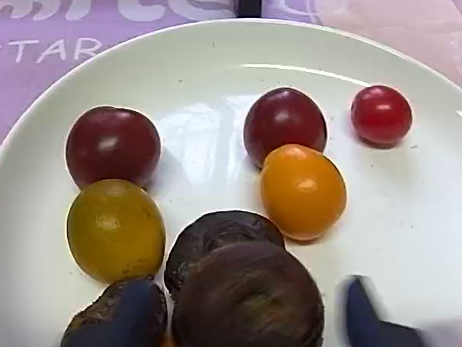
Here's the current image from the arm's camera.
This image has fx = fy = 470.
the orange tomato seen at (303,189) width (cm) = 3.9
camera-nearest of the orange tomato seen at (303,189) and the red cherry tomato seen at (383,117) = orange tomato
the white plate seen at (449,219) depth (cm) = 21.2
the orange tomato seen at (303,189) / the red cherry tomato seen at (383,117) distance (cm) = 7.3
